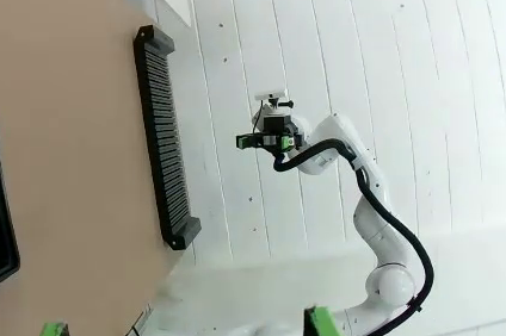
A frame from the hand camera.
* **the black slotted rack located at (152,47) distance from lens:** 88.9 cm.
